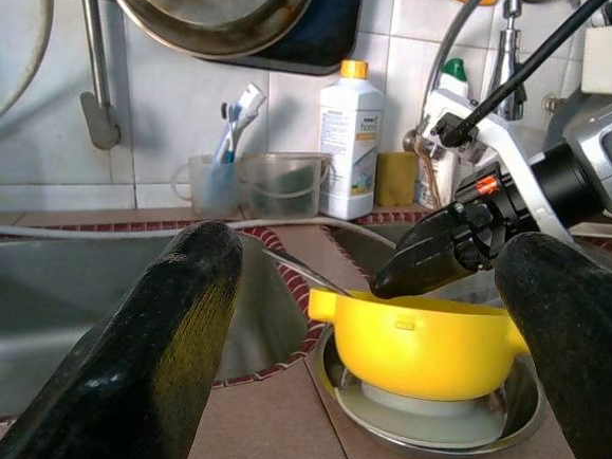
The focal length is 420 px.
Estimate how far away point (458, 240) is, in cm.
24.6
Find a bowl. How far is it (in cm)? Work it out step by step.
Location: (412, 346)
Edge pixels: (336, 341), (515, 356)
Apparent span = sqrt((515 - 336)^2 + (356 - 341)^2) = 180 px
Real span ≈ 10.0 cm
Distance from the camera = focal length * real span / apparent span = 420 * 10.0 / 180 = 23.3 cm
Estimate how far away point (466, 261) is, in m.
0.247
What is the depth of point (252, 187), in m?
0.582
